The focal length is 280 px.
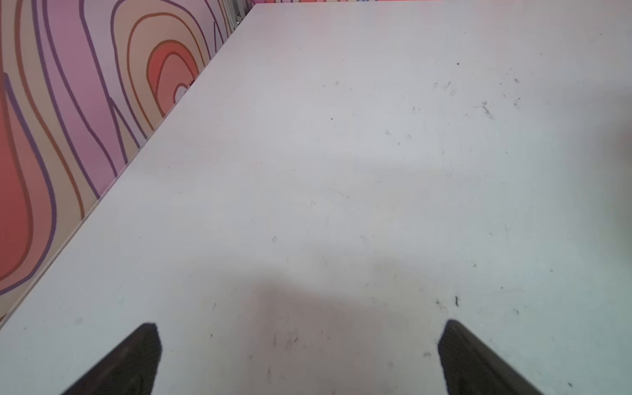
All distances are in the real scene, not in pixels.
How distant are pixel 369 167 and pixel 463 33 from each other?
21.7 cm

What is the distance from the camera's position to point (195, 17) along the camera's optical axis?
38.9cm

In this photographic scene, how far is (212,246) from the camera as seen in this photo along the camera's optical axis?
20.3cm

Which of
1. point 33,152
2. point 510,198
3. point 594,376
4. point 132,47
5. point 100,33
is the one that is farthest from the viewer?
point 132,47

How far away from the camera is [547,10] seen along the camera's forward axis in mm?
336

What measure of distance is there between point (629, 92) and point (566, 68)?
48mm

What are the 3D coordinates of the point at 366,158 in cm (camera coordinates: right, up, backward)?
(4.1, 3.1, -23.7)

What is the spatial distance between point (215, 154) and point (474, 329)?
22.6 cm

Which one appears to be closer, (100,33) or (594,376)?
(594,376)

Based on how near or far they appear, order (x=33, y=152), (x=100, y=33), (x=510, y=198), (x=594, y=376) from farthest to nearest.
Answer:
(x=100, y=33)
(x=33, y=152)
(x=510, y=198)
(x=594, y=376)

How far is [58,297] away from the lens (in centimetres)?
19.1

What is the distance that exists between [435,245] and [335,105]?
153 mm

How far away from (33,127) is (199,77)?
0.168 metres

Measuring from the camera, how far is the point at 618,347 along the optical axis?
0.155 metres

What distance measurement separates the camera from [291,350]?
0.164 meters

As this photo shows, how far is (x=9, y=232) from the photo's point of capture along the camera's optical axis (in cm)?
22.2

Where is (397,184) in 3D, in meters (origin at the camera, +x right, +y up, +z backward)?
(0.061, 0.010, -0.220)

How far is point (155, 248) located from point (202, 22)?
0.352m

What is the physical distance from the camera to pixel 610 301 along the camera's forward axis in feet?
0.547

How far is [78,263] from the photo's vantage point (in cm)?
20.4

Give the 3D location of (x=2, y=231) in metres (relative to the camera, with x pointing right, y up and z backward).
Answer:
(-0.260, -0.027, -0.217)

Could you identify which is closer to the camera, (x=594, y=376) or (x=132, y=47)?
(x=594, y=376)

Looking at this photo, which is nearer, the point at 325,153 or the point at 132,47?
the point at 325,153
